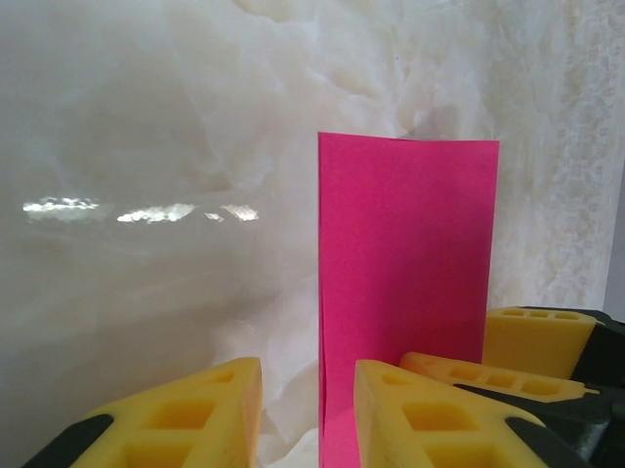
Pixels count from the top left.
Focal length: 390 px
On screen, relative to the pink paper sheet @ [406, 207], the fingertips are lower.
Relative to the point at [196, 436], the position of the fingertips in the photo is higher.
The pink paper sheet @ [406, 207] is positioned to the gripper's right.
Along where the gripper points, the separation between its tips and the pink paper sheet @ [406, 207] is 67mm.
